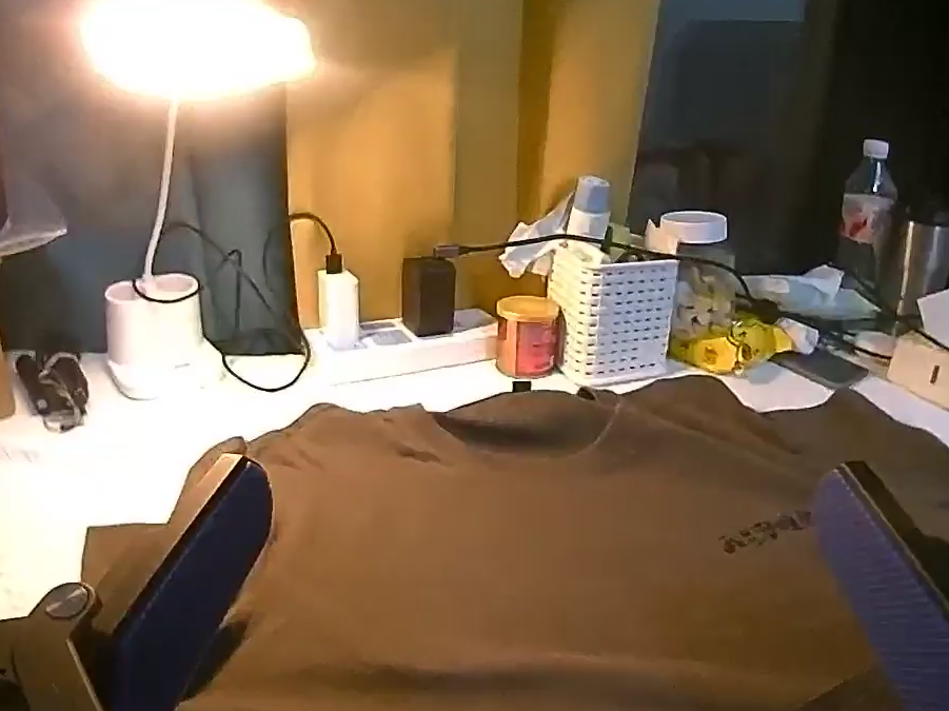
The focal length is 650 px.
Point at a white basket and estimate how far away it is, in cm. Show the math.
Location: (616, 309)
Edges: (563, 312), (670, 325)
Span in the image = sqrt((670 - 563)^2 + (325 - 312)^2) = 108 px
True span ≈ 10.0 cm
Depth = focal length * true span / span in the image = 650 * 10.0 / 108 = 60.2 cm
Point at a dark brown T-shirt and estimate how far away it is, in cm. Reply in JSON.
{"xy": [547, 674], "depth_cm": 26.5}
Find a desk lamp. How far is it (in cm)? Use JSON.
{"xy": [166, 38], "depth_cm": 33.5}
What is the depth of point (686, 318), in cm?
60.4
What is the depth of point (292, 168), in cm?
52.7
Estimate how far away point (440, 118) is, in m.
0.541
